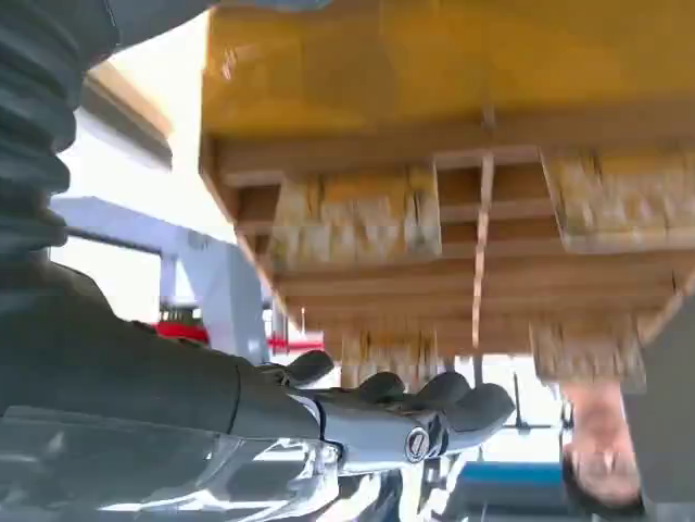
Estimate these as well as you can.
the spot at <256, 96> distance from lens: 17 centimetres.
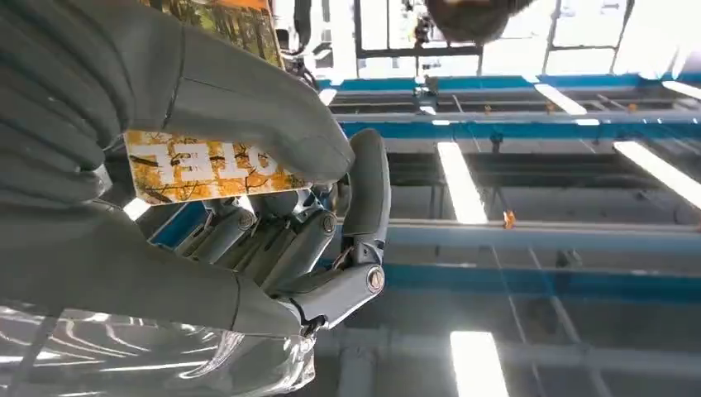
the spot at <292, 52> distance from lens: 172 centimetres.
